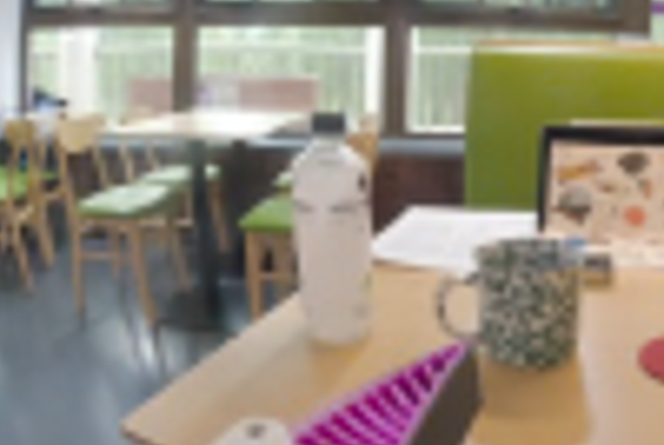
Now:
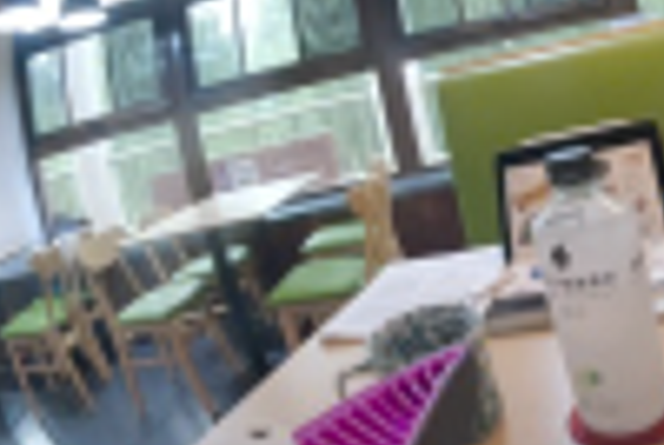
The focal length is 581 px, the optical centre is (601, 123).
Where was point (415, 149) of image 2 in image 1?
[402, 113]
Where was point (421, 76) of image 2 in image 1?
[425, 47]
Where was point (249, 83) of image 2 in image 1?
[257, 8]
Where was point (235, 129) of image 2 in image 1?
[229, 52]
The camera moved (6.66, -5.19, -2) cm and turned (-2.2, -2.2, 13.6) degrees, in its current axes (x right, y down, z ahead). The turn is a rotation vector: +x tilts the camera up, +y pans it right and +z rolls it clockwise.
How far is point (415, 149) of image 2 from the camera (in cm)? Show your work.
In image 1: (402, 113)
Lens distortion: too large to triangulate
Depth ~ 320.7 cm
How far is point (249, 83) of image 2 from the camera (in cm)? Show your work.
In image 1: (257, 8)
Lens distortion: too large to triangulate
Depth ~ 298.2 cm
